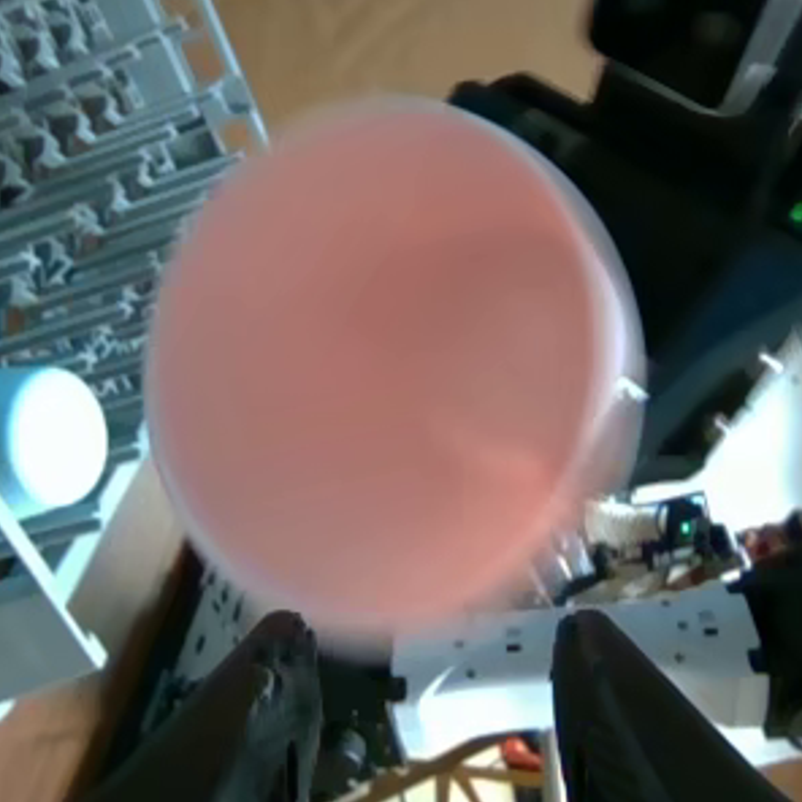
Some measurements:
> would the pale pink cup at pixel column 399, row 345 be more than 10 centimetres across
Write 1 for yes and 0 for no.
0
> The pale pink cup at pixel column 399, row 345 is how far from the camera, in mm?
Approximately 115 millimetres.
